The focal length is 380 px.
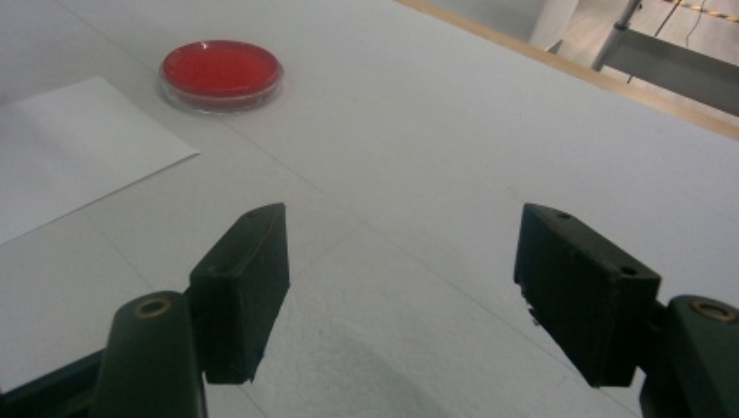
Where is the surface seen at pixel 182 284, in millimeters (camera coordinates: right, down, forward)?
(-77, 32, 156)

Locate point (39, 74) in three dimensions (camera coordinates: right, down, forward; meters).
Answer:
(-0.215, -0.088, 0.245)

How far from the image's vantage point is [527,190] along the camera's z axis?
23.1cm

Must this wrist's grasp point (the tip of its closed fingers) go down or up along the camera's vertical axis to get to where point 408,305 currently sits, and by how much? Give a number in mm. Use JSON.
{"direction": "down", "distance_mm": 36}

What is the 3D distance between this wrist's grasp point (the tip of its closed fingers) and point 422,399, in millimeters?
69

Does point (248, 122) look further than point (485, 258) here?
Yes

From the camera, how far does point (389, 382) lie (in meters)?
0.140

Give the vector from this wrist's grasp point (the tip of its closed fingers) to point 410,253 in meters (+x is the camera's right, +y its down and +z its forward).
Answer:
(0.011, 0.015, 0.072)

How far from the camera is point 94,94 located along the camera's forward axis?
23.7 cm

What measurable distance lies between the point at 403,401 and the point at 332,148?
14.8cm

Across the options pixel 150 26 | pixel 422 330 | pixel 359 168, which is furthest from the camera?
pixel 150 26

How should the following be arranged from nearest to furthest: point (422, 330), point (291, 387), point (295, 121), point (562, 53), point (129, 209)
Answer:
point (291, 387) < point (422, 330) < point (129, 209) < point (295, 121) < point (562, 53)

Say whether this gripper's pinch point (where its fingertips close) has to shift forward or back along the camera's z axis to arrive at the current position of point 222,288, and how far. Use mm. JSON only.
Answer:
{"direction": "back", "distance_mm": 47}

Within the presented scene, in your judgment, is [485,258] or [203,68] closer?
[485,258]

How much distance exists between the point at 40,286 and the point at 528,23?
173.4cm

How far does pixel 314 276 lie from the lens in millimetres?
168

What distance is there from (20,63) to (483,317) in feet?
1.072

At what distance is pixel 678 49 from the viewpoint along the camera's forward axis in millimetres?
1296

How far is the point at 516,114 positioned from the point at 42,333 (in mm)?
306

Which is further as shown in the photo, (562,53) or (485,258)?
(562,53)

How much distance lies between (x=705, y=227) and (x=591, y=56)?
2.279m

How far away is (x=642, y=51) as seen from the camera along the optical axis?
1347 mm

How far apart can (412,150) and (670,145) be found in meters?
0.214

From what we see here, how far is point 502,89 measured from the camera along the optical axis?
1.050 ft

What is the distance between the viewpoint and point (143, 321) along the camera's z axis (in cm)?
6.1

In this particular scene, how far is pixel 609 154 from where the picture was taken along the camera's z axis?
274mm

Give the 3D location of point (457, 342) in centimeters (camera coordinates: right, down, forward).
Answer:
(3.6, 5.5, 15.5)
